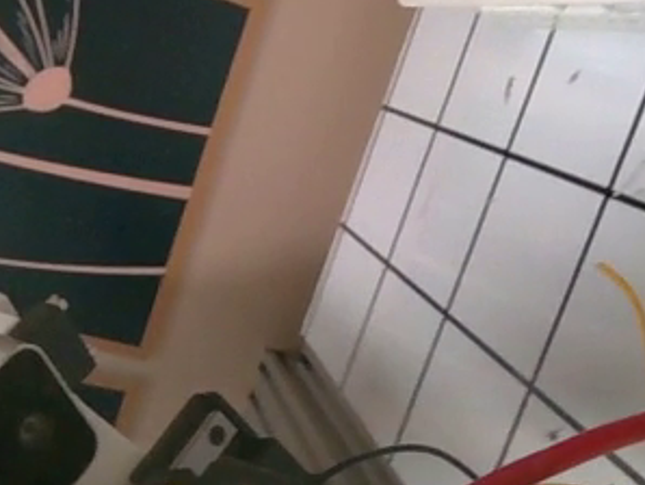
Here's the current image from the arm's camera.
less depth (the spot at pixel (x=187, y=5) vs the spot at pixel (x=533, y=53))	spot at pixel (x=533, y=53)
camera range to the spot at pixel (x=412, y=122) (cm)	61.7
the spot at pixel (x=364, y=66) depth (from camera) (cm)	73.9
